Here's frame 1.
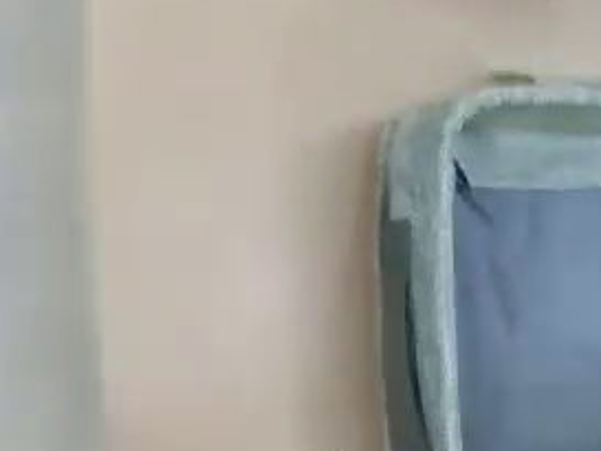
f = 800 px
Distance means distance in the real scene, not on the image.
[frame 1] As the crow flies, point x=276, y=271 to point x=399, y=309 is six centimetres.
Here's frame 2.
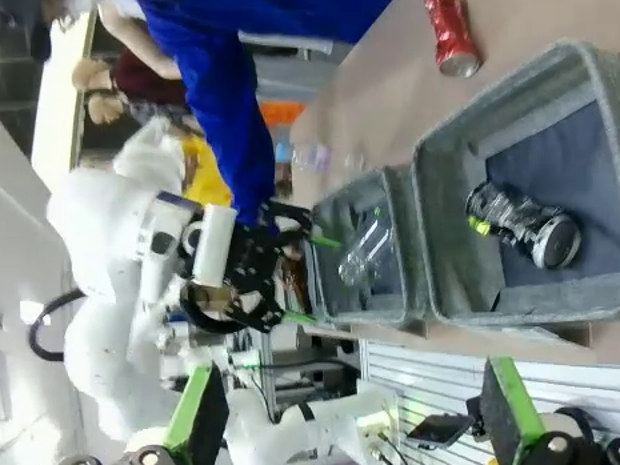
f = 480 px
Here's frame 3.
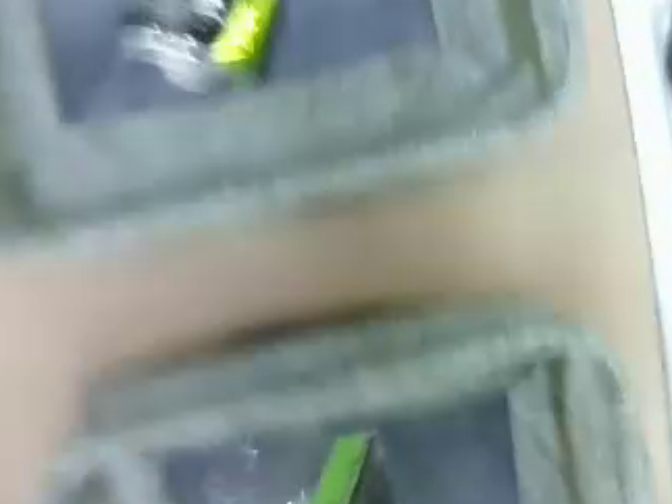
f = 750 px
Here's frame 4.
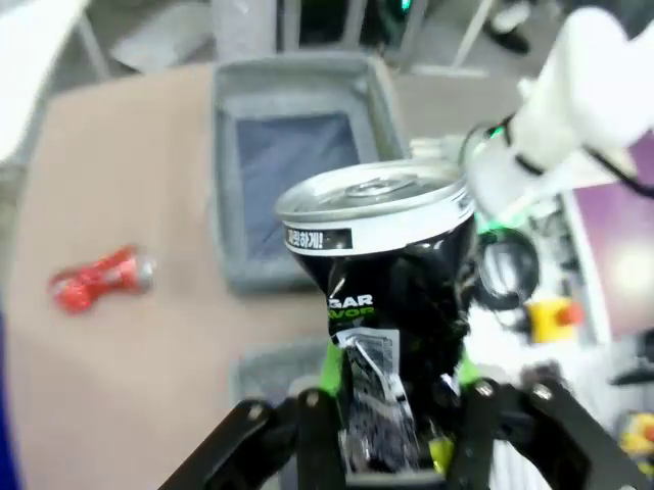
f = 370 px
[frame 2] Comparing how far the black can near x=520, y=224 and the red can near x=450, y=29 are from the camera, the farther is the red can.
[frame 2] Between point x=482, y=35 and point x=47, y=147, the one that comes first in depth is point x=482, y=35.
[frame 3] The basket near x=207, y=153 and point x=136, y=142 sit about three centimetres from each other.
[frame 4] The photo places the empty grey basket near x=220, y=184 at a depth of forty-three centimetres.
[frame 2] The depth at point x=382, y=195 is eighty-one centimetres.
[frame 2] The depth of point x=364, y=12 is eighty-three centimetres.
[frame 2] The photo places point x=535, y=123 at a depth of forty-seven centimetres.
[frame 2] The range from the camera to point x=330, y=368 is two hundred sixty-four centimetres.
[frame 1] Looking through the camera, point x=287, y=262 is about thirty-six centimetres away.
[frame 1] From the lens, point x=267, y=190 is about thirty-six centimetres away.
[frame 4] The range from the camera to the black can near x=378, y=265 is ten centimetres.
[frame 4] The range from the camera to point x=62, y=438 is thirty centimetres.
